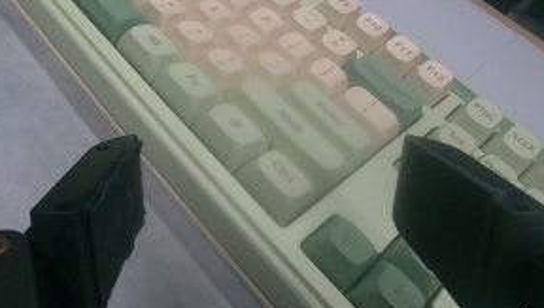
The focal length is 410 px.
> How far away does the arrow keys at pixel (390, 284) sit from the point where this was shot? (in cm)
12
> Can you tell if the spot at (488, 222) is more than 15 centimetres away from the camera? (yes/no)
No
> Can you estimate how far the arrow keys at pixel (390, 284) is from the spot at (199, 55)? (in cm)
10
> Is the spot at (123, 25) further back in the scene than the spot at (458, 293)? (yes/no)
Yes
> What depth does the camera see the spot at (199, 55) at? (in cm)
16
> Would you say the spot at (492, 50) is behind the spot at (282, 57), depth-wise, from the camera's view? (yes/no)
Yes
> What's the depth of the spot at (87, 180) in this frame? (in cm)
7
